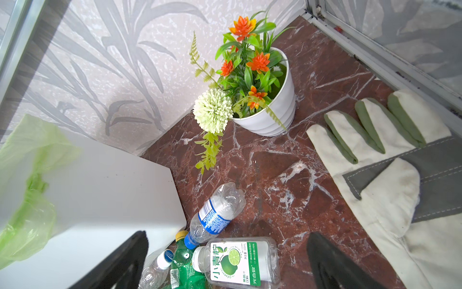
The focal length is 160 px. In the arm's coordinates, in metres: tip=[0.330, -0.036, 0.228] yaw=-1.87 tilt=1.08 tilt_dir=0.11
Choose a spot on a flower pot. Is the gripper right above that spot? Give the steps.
Flower pot: at (259, 122)
Going straight down, the gripper lands at: (307, 235)
Offset right in the picture: about -0.020 m
Offset up in the picture: about 0.153 m
Picture right, in the arm's axes = (cos(yaw), sin(yaw)) = (cos(-1.87), sin(-1.87)) = (-0.295, -0.956)
Picture up, in the arm's axes = (-sin(yaw), cos(yaw)) = (0.956, -0.295)
Move = offset right * picture right + offset up * picture up = -0.020 * (-0.295, -0.956) + 0.153 * (0.956, -0.295) = (0.152, -0.026) m
Goal = tip + move = (0.330, -0.036) + (0.152, -0.026) = (0.482, -0.062) m
Length of the move = sqrt(0.152^2 + (-0.026)^2) = 0.154 m
Lined up (within 0.02 m)? 0.154 >= 0.02, so no
